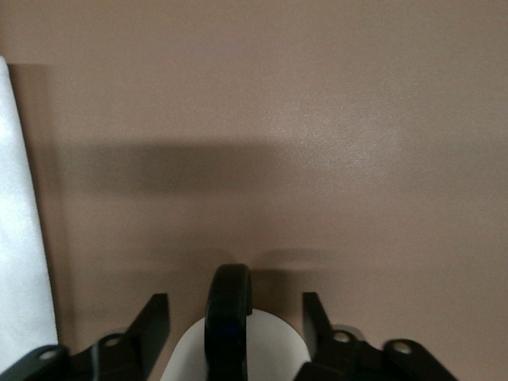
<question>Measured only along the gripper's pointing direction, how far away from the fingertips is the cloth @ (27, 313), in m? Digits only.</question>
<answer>0.023</answer>
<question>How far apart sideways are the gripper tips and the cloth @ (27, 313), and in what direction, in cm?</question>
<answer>left: 12.9</answer>
